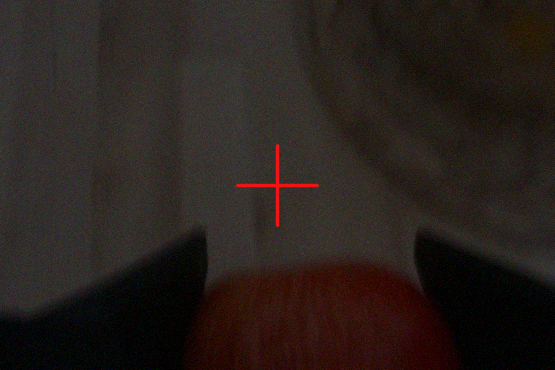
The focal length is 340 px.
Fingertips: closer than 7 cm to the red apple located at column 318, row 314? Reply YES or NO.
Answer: YES
